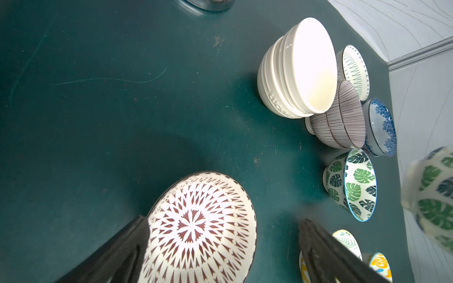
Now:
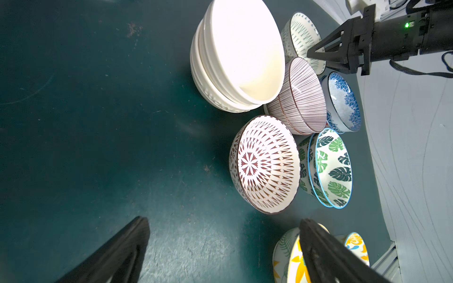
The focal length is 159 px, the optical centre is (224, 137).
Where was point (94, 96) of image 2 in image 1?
[188, 86]
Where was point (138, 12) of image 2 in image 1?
[222, 28]
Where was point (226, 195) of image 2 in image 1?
[268, 188]
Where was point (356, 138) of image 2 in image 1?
[387, 167]
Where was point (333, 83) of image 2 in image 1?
[374, 107]
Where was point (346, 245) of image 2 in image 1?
[372, 263]
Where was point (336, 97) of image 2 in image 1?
[374, 122]
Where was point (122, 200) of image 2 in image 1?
[196, 169]
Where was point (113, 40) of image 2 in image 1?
[204, 47]
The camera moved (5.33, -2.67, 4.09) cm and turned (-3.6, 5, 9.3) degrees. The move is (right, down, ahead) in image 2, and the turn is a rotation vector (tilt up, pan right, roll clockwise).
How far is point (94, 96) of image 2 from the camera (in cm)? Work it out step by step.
Match in image 1: (188, 86)
Lens distortion: small
Corrected for the turn = (188, 86) rotated by (3.6, -5, -9.3) degrees = (163, 81)
Shift in x = 163 - 94 = 69 px
Pixels from centre = 163 - 224 = -61 px
Depth = (focal length * move right - pixels from centre * move ahead) / shift = (159 * 5.33 - (-61) * 4.09) / 69 = (847.47 - (-249.49)) / 69 = 1096.96 / 69 = 15.9 cm
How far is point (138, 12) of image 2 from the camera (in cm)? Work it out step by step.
Match in image 1: (222, 28)
Lens distortion: small, but non-square pixels can throw off triangulation
Estimated depth ≈ 19.0 cm
